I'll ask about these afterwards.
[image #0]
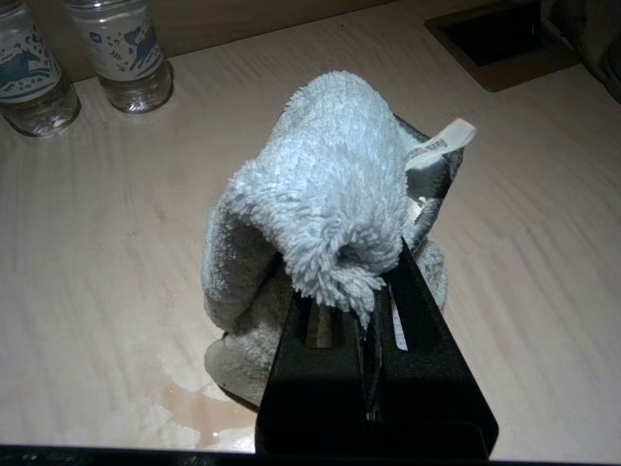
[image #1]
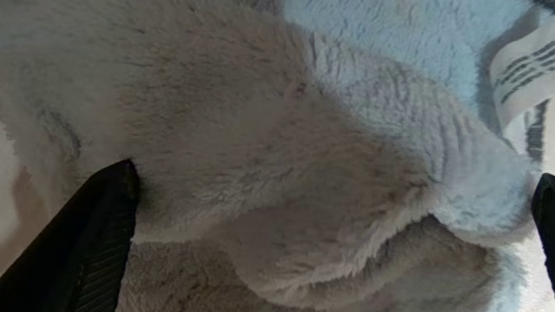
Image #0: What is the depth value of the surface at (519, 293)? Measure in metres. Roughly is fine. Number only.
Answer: 0.33
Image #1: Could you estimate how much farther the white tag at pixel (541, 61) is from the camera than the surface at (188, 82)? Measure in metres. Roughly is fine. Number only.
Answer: 0.04
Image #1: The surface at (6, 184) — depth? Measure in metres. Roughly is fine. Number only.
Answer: 0.17
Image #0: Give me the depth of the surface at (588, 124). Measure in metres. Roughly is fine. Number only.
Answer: 0.43
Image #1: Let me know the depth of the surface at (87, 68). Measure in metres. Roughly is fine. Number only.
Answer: 0.13
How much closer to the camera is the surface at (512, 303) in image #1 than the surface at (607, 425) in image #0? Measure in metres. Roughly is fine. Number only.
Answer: 0.15
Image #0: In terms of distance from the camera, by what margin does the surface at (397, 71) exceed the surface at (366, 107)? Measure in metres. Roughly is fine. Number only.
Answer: 0.33
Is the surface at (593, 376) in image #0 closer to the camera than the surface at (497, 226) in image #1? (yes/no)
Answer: no
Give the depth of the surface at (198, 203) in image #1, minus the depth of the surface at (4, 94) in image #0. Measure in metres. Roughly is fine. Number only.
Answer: -0.22
